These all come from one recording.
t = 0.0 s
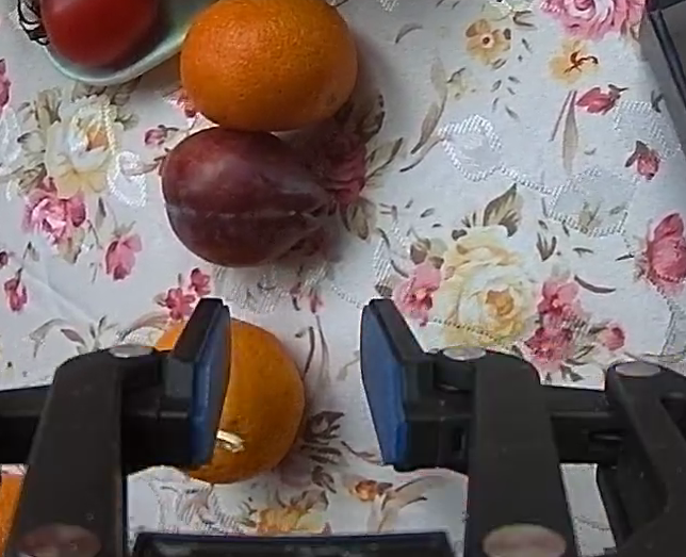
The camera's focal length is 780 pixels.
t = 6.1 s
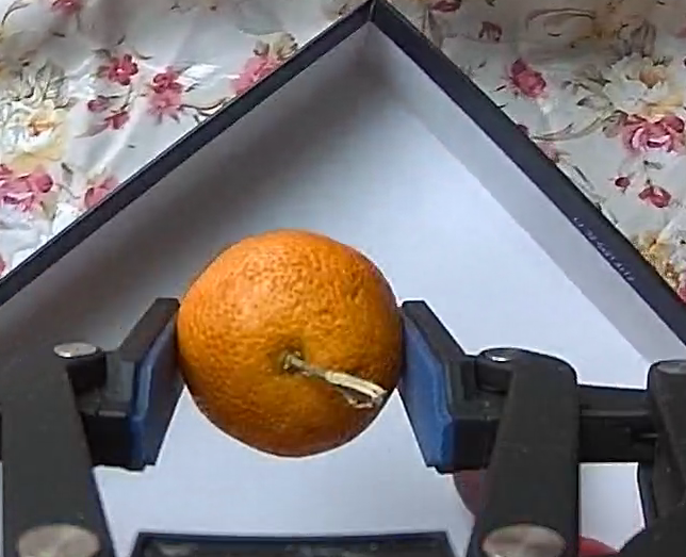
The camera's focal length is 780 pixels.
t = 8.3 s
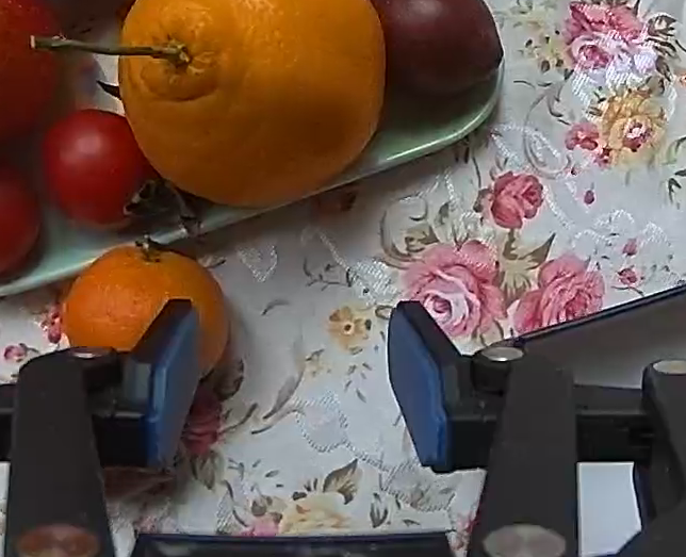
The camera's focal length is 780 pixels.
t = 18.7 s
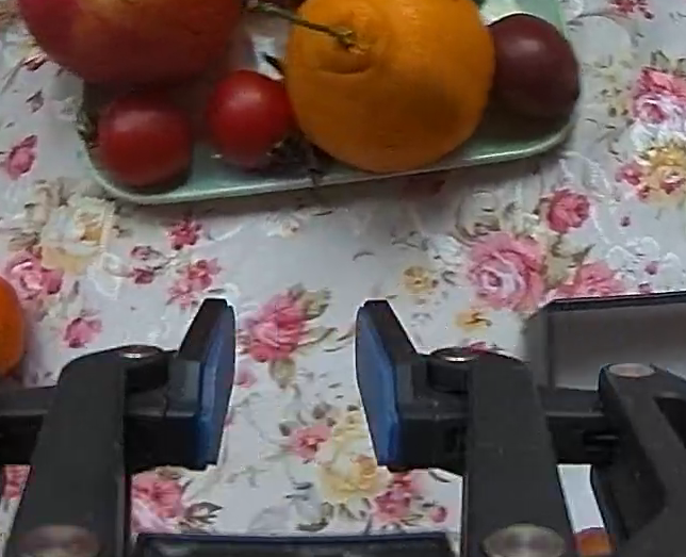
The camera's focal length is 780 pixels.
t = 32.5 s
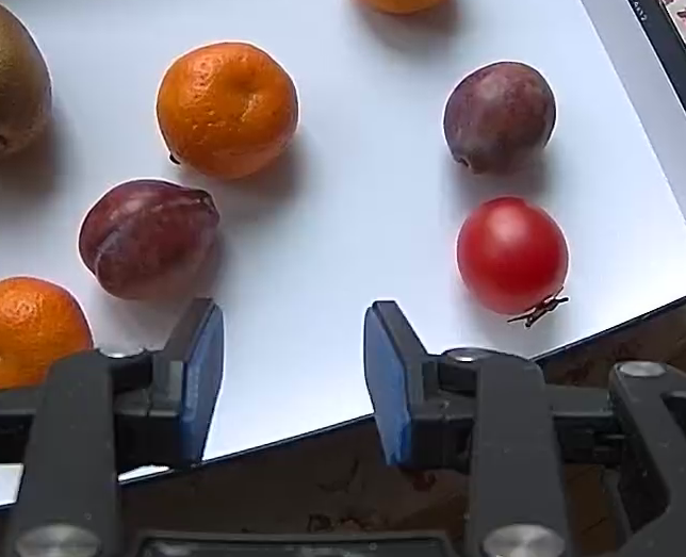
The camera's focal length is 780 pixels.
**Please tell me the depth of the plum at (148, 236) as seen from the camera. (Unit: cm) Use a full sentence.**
From the lens, the plum at (148, 236) is about 21.6 cm away.

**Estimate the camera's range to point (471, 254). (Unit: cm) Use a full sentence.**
The camera sees point (471, 254) at a depth of 23.4 cm.

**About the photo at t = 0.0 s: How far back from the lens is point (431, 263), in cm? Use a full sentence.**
The camera sees point (431, 263) at a depth of 19.3 cm.

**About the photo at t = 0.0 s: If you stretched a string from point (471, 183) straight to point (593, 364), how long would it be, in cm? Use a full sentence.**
The distance of point (471, 183) from point (593, 364) is about 5.3 cm.

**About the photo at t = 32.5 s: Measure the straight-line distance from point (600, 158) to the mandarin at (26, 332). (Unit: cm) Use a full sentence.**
The estimated distance from the mandarin at (26, 332) to point (600, 158) is 19.2 cm.

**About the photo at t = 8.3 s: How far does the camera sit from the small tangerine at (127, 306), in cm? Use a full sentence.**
The camera sees the small tangerine at (127, 306) at a depth of 18.0 cm.

